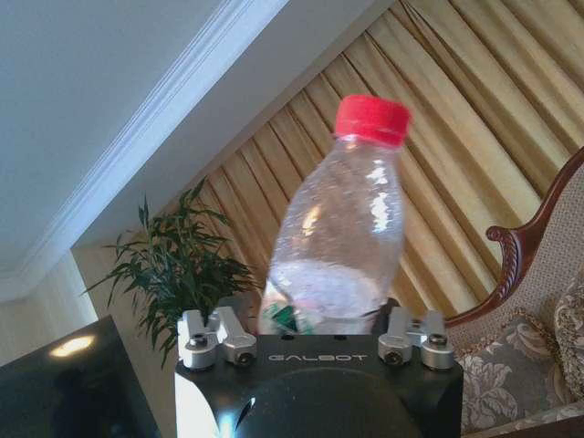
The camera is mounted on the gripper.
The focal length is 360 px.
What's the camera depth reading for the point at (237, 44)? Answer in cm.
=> about 174cm
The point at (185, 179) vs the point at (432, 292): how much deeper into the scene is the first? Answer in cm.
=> about 56cm
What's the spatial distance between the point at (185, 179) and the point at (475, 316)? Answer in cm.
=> about 208cm
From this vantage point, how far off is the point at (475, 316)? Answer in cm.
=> about 150cm
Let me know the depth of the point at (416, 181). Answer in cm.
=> about 212cm
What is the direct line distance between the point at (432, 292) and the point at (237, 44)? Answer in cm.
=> about 174cm
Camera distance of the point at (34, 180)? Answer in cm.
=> about 215cm
